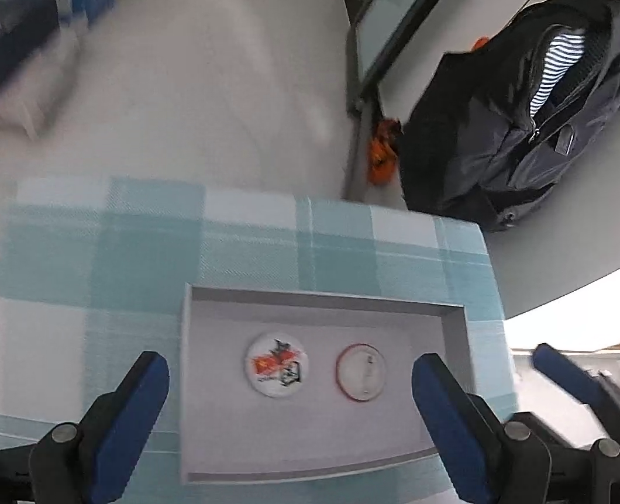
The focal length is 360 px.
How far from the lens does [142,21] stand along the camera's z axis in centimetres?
94.7

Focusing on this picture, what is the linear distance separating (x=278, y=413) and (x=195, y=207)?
155 millimetres

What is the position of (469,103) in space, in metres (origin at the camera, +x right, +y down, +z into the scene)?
(0.210, -0.195, 0.411)

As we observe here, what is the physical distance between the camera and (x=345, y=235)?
294 mm

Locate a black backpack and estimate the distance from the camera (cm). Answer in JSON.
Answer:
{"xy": [529, 101], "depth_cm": 30.3}

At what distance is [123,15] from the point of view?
93.4 cm

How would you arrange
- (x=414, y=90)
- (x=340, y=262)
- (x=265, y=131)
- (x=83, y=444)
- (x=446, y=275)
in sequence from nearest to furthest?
(x=83, y=444)
(x=340, y=262)
(x=446, y=275)
(x=414, y=90)
(x=265, y=131)

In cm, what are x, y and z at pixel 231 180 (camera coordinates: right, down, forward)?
(-17.7, -16.5, 80.3)

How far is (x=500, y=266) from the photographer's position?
1.773 feet

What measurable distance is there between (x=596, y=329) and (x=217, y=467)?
841 millimetres

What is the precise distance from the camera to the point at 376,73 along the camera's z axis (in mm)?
918

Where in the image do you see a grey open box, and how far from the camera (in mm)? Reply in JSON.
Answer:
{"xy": [323, 304], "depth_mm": 206}

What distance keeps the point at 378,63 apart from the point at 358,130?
8.79 inches

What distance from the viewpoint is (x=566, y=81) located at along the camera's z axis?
326 mm

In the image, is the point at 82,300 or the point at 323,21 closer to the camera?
the point at 82,300

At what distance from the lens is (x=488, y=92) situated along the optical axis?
37.6cm

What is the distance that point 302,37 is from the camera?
121.5cm

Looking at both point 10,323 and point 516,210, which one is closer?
point 10,323

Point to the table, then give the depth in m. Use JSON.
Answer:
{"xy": [84, 248], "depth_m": 0.207}

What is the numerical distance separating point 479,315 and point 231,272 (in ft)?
0.772
